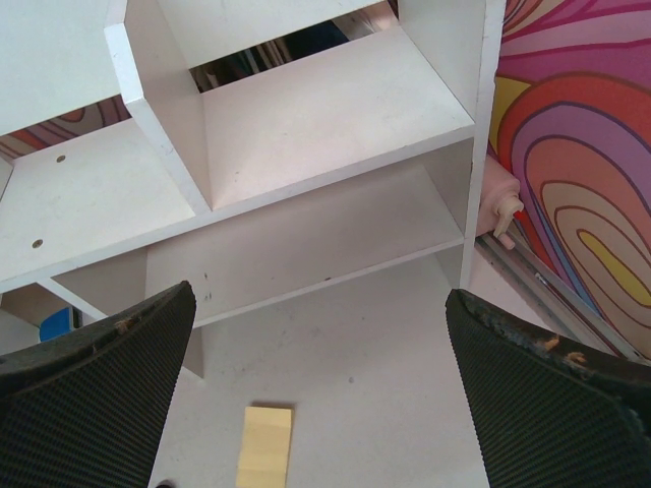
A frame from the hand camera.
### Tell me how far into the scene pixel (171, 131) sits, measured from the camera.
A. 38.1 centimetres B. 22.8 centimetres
B

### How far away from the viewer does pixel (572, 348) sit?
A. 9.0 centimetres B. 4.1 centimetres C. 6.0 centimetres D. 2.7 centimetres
A

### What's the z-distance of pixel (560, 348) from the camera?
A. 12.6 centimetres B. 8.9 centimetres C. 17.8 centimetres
B

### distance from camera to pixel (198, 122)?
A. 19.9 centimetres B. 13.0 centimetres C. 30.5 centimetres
C

